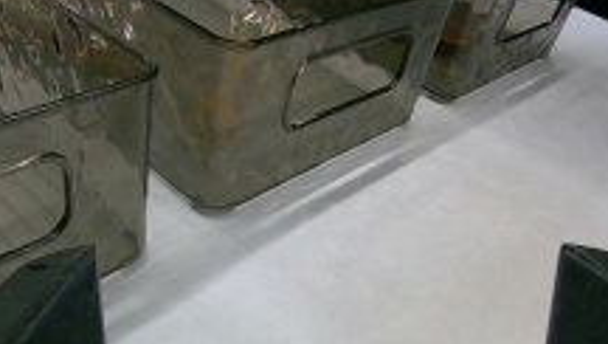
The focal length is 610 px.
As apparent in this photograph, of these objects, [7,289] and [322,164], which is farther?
[322,164]

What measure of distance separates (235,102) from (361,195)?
88 mm

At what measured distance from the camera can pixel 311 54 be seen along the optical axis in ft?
0.781

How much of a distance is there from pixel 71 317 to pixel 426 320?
16.9cm

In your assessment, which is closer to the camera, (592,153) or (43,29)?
(43,29)

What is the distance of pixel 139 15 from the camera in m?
0.231

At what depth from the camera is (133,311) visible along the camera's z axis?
8.00 inches

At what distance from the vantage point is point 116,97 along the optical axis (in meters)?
0.173

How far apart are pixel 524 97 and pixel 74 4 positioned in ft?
0.911

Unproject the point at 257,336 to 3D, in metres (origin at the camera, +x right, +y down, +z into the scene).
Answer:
(-0.016, 0.056, 0.205)

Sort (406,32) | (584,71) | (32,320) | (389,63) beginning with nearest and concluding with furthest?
(32,320) < (406,32) < (389,63) < (584,71)

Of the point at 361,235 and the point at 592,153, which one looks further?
the point at 592,153

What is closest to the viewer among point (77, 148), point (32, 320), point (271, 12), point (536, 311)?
point (32, 320)

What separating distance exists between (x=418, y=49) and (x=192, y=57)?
0.420ft

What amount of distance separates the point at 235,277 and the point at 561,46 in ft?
1.231

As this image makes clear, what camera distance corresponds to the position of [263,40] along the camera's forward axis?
0.213 meters

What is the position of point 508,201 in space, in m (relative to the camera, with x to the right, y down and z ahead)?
(0.099, 0.015, 0.302)

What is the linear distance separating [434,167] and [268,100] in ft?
0.381

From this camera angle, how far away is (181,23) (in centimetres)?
21.5

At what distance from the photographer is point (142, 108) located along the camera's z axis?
184mm

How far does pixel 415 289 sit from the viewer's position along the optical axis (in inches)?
9.44

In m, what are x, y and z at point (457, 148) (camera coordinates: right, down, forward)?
(0.082, -0.012, 0.334)

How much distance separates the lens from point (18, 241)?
0.710 feet
